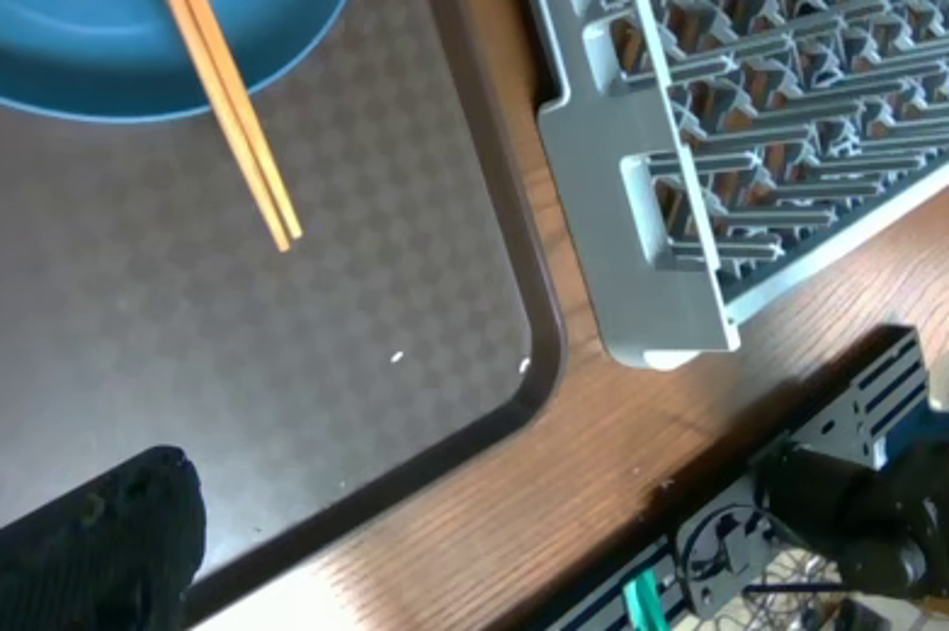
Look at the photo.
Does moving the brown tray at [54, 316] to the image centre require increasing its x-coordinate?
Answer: yes
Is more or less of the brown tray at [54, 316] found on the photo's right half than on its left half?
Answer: less
